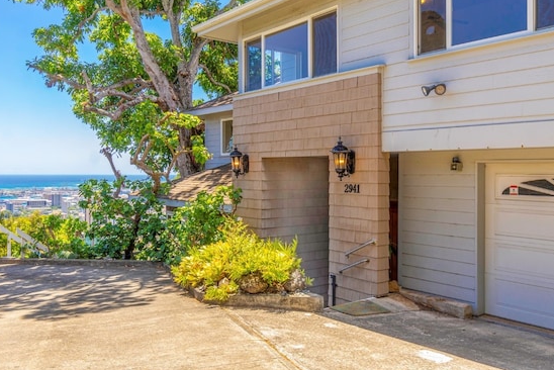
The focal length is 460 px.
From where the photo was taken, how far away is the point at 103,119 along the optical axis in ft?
63.8

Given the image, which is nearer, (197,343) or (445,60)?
(197,343)

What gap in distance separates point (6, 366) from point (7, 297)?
12.7 feet

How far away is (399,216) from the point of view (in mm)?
8134

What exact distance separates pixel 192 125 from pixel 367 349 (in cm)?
896

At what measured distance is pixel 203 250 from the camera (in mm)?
7644

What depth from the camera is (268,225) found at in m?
9.60

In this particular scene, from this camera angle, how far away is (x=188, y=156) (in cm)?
1654

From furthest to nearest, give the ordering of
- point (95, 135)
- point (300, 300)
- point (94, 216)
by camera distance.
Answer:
point (95, 135)
point (94, 216)
point (300, 300)

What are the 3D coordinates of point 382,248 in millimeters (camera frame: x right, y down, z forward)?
(1689, 1011, 7302)

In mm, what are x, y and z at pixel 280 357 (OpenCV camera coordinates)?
(34, 1665, 4408)

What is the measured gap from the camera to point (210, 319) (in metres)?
5.73

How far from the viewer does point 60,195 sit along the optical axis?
53.7m

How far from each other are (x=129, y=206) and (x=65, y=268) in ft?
7.25

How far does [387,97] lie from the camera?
712cm

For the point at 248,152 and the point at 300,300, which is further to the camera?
the point at 248,152

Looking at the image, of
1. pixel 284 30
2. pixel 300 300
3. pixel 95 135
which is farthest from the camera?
pixel 95 135

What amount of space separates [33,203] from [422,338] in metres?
41.8

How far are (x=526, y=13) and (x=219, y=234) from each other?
21.1ft

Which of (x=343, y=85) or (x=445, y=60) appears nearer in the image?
(x=445, y=60)

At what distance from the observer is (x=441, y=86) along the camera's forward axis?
20.8ft

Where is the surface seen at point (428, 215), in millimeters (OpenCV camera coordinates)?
(2541, 519, 7676)

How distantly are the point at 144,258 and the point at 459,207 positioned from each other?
802cm
